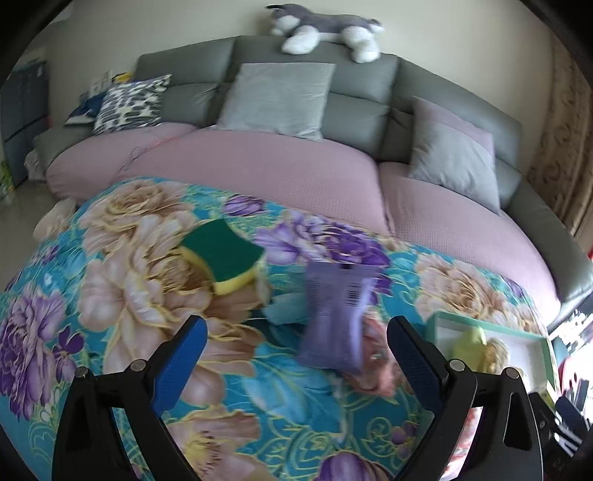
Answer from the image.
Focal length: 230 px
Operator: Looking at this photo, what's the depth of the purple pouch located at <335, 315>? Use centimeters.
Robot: Depth: 17.2 centimeters.
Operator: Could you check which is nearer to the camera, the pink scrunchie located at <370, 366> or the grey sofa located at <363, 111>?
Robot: the pink scrunchie
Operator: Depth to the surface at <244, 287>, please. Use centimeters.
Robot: It's 25.5 centimeters away.
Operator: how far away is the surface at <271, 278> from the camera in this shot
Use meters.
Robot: Roughly 0.272 meters from the viewpoint.
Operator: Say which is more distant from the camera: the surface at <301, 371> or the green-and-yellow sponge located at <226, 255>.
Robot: the green-and-yellow sponge located at <226, 255>
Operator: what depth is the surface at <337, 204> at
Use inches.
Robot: 17.2 inches.
